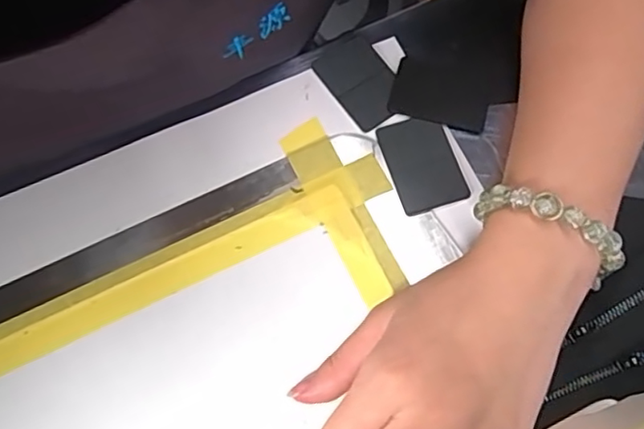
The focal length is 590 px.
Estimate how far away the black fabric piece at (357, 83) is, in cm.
32.7
